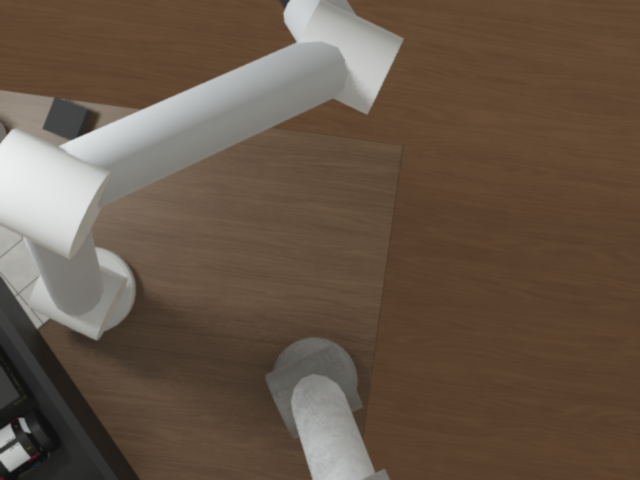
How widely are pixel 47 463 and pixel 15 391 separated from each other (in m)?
0.126

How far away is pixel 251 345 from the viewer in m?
2.007

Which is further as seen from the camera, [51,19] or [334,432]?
[51,19]

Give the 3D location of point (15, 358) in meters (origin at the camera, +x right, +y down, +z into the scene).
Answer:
(-0.370, 0.144, 2.002)

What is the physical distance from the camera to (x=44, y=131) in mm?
2006

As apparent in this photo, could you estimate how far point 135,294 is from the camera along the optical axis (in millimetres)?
2000

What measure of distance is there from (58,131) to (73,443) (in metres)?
0.379

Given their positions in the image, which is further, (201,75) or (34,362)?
(201,75)

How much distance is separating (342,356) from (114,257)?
0.298 metres

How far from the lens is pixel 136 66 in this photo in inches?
116.30

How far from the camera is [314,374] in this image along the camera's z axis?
1.819 metres

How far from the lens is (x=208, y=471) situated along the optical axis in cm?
200.7

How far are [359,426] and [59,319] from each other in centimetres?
39.7

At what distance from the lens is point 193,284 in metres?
2.007

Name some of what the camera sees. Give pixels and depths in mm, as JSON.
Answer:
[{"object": "block", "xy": [66, 119], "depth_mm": 1965}]

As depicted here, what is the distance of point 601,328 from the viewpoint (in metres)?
2.955

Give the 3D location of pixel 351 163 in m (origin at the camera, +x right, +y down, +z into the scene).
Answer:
(0.038, -0.093, 2.007)
